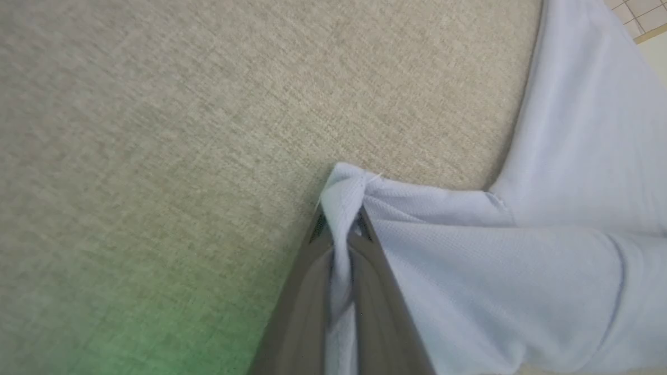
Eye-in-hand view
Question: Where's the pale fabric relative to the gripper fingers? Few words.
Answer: Pinched between the fingertips

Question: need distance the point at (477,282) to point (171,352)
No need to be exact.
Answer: Roughly 11 cm.

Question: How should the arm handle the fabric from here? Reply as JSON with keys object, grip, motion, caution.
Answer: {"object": "pale blue-white fabric", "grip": "keep the fold pinched between both fingertips", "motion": "lift slowly, then move sideways smoothly", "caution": "avoid jerking, the fold could slip out"}

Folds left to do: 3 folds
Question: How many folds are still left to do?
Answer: There are 3 folds left to do.

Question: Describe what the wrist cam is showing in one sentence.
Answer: A dark two-fingered gripper is pinching a fold of pale blue-white fabric over a beige-grey woven-looking surface, with a bit of tiled area in the top right corner.

